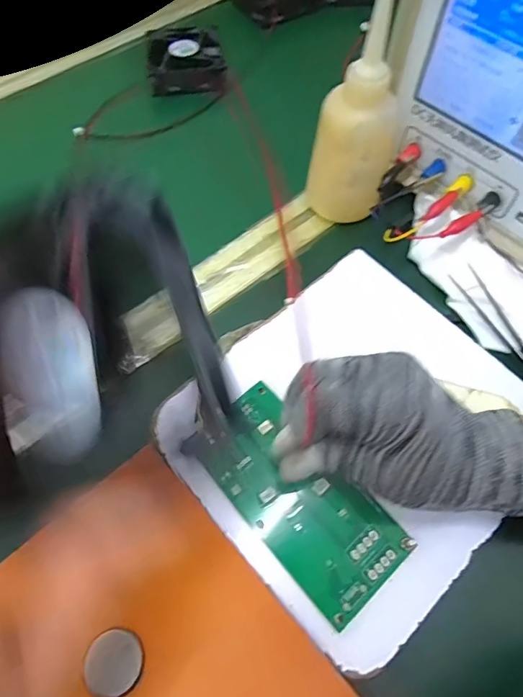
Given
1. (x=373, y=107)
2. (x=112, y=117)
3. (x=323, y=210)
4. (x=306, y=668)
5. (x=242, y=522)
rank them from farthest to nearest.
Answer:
(x=112, y=117), (x=323, y=210), (x=373, y=107), (x=242, y=522), (x=306, y=668)

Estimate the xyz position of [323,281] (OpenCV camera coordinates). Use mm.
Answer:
(47, -51, 349)

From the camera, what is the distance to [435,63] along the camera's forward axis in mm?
324

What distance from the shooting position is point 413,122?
363 mm

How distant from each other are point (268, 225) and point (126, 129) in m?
0.265

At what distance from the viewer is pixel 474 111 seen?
32.5 cm

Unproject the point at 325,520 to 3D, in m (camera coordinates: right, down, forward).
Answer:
(0.037, 0.100, 0.267)

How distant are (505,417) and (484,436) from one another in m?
0.031

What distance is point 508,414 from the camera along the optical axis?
0.260 m

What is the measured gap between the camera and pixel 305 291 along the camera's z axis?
0.344m

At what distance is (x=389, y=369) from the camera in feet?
0.756

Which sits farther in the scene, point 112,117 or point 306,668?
point 112,117

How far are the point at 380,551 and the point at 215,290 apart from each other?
0.218 meters

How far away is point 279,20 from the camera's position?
0.538 metres

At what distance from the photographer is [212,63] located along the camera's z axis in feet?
1.527

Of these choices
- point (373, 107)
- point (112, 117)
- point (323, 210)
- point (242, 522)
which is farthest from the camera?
point (112, 117)

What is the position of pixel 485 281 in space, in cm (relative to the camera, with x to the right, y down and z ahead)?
(17.0, -5.0, 34.8)

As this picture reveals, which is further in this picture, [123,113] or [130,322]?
[123,113]

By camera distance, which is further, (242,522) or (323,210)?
(323,210)

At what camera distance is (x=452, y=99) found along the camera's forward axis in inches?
13.03

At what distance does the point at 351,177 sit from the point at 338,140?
0.029 metres

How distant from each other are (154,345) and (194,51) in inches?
13.30

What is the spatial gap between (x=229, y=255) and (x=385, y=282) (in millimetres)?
126
